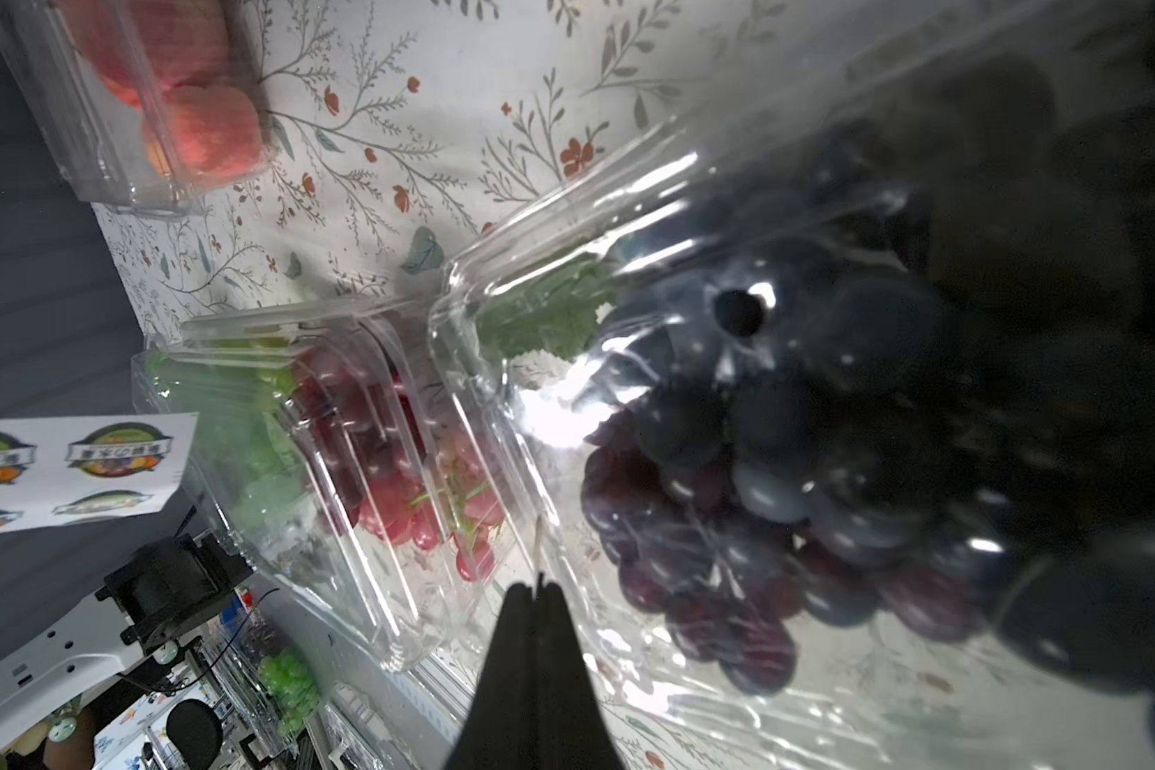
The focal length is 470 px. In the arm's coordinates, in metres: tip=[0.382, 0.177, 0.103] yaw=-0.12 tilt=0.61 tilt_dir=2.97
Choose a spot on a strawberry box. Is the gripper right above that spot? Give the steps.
Strawberry box: at (146, 65)
Where the gripper would land: (695, 405)
Offset right in the image ≈ -0.246 m
Offset up in the image ≈ 0.103 m
Image right, in the arm's axes = (cos(yaw), sin(yaw)) = (cos(-0.12), sin(-0.12)) = (0.993, -0.120)
Image up, in the arm's axes = (-sin(yaw), cos(yaw)) = (0.120, 0.993)
Move = offset right · image right + offset up · image up = -0.246 · (0.993, -0.120) + 0.103 · (0.120, 0.993) = (-0.232, 0.132) m
Target = tip + move = (0.382, 0.177) + (-0.232, 0.132) = (0.150, 0.309) m
Length of the move = √((-0.232)² + 0.132²) = 0.267 m
Lined up (within 0.02 m)? 0.267 ≥ 0.02, so no
